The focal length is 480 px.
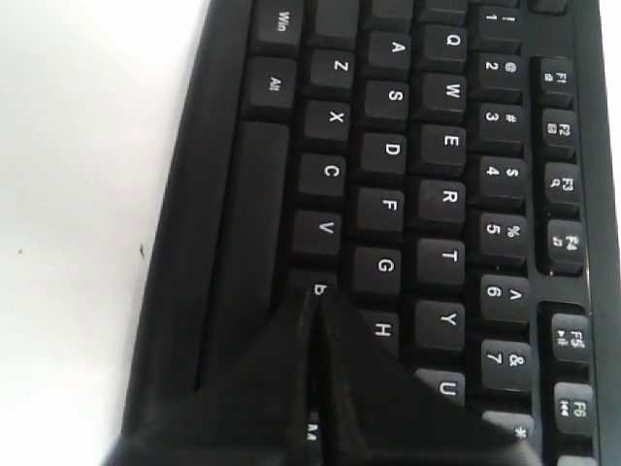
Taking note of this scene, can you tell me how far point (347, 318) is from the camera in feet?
0.32

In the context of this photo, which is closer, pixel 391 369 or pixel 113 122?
pixel 391 369

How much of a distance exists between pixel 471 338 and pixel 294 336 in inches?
2.94

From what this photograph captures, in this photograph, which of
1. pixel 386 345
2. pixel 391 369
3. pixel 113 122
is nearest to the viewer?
pixel 391 369

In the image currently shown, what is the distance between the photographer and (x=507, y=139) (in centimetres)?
15.8

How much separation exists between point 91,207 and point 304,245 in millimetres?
77

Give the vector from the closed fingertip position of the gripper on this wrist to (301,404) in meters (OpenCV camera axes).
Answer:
(-0.003, -0.008, -0.054)

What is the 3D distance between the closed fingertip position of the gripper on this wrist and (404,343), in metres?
0.03

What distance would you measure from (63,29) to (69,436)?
0.470 feet

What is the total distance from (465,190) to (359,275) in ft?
0.14

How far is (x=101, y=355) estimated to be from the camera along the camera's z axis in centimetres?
15.4

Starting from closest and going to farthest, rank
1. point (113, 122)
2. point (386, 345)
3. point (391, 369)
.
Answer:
point (391, 369) → point (386, 345) → point (113, 122)

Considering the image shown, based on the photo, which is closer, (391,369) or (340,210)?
(391,369)

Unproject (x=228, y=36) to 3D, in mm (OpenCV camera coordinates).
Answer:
(-29, -62, 169)

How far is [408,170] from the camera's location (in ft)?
0.52

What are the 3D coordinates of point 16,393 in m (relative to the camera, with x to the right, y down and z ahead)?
(-0.091, 0.056, 0.150)

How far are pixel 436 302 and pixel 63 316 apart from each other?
119 mm

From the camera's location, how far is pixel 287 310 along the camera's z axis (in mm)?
101

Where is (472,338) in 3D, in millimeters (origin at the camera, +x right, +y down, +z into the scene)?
(48, 37, 142)

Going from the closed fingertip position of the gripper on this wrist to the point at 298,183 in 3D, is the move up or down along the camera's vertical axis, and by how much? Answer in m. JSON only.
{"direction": "up", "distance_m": 0.043}

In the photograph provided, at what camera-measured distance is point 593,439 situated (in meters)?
0.14

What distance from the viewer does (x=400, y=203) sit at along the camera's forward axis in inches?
5.95

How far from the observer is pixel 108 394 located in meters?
0.15

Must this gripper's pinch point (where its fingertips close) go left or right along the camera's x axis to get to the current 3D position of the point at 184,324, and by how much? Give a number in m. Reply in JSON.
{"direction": "left", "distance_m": 0.039}

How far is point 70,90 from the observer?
0.579ft

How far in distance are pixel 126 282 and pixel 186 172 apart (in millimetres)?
42

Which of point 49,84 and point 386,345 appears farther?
point 49,84
